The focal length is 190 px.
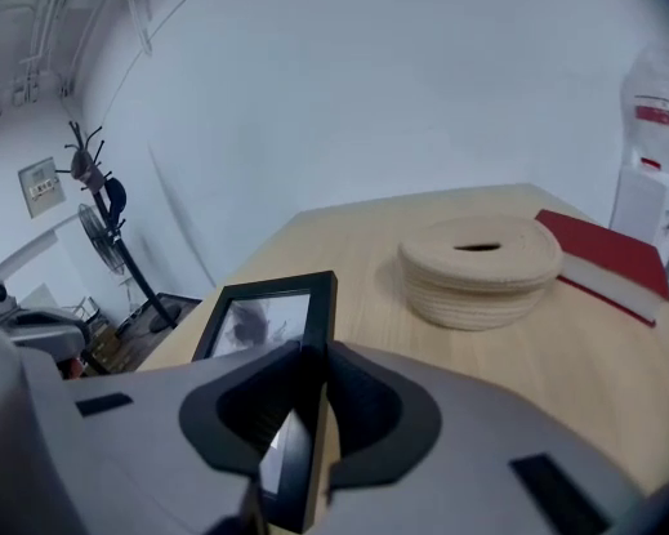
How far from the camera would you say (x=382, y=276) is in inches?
14.30

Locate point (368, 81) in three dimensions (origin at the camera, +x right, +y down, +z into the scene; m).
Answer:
(0.141, -0.664, 0.527)

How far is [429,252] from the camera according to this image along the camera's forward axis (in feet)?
0.752

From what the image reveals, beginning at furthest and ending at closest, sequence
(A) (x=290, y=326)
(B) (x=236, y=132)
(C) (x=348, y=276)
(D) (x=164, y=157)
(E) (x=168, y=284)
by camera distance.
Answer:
(E) (x=168, y=284), (D) (x=164, y=157), (B) (x=236, y=132), (C) (x=348, y=276), (A) (x=290, y=326)

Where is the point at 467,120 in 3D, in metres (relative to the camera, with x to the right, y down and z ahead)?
(0.495, -0.509, 0.524)

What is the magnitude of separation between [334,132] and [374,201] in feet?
1.067

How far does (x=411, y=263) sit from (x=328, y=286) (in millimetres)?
140

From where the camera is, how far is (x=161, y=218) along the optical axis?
124.9 cm

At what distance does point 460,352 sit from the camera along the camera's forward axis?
208 mm

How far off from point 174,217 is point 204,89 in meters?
0.984

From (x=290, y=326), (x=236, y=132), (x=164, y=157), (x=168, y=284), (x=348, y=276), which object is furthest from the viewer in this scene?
(x=168, y=284)

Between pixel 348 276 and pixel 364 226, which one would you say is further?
pixel 364 226

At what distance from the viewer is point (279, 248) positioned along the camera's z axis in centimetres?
59.6

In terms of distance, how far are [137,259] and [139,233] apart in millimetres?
713

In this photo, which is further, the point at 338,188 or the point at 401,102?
the point at 338,188

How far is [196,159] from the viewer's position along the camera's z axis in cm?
86.7

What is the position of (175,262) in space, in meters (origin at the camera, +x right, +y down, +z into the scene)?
(-1.530, -0.019, 1.537)

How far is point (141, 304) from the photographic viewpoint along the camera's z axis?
1905mm

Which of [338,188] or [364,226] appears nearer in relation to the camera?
[364,226]

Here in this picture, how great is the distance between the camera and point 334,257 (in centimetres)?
46.7

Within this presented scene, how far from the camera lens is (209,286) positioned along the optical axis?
1555 millimetres

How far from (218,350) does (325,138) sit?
814 mm

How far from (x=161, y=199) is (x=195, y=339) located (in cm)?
151.1
